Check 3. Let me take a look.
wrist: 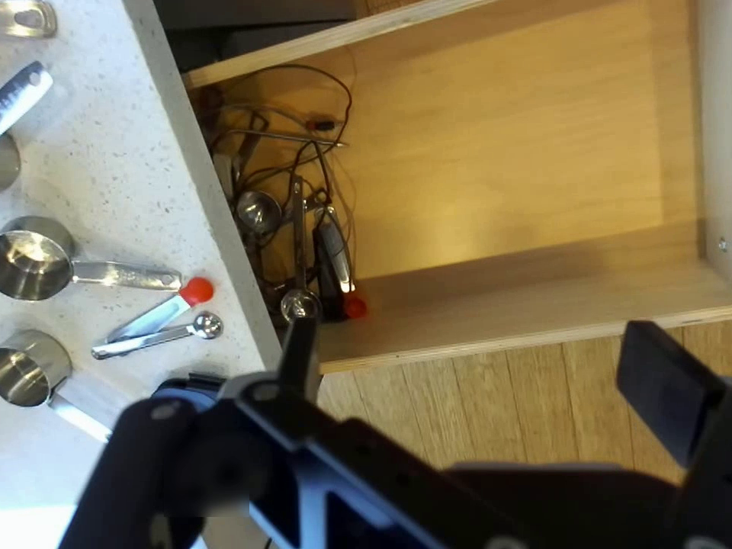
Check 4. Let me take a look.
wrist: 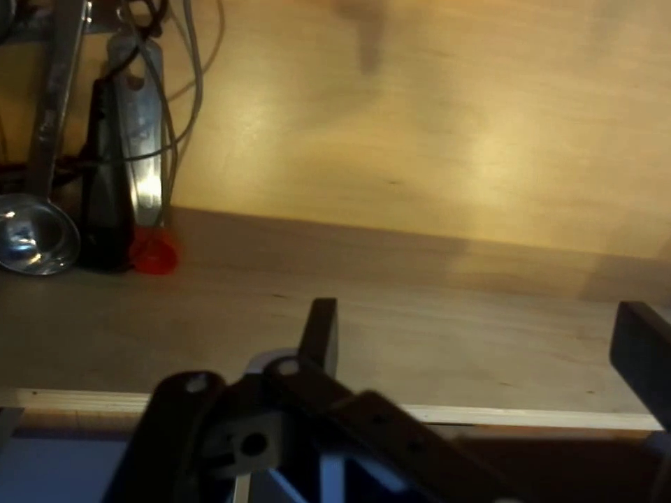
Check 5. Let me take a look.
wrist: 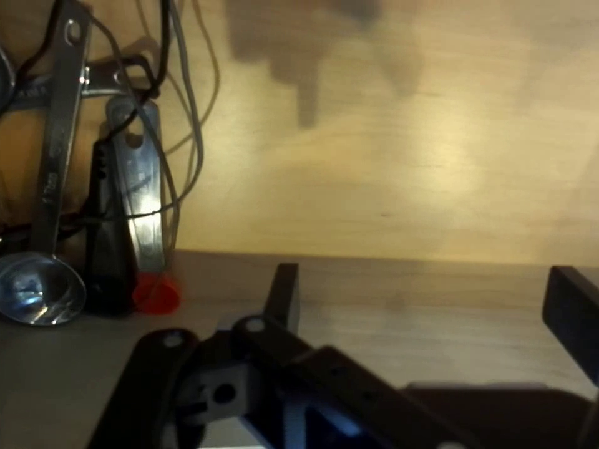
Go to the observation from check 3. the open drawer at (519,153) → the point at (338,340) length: 23cm
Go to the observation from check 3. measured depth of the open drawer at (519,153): 47cm
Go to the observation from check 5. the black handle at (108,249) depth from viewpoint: 22cm
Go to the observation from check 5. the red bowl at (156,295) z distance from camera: 24cm
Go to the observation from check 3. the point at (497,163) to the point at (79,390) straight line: 39cm
